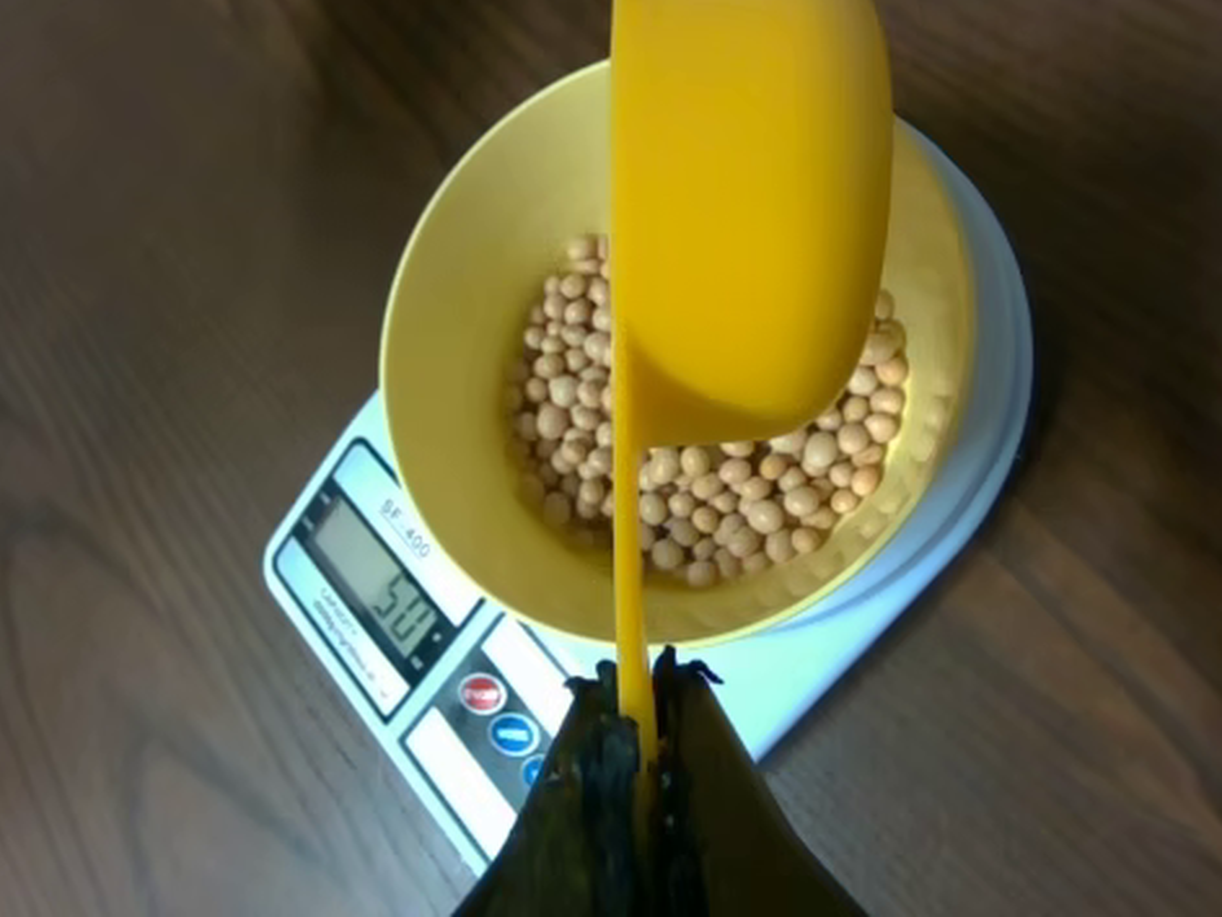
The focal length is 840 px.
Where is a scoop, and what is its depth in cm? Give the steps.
Location: (749, 104)
Edges: (612, 235), (884, 235)
Span in the image = 884 - 612 = 272 px
Real span ≈ 3.3 cm
Distance from the camera = focal length × real span / span in the image = 840 × 3.3 / 272 = 10.2 cm
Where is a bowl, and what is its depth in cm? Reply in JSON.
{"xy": [519, 200], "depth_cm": 19.3}
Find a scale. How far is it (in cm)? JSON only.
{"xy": [451, 674], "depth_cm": 23.5}
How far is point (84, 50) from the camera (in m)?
0.378
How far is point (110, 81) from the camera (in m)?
0.367
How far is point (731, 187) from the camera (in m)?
0.095
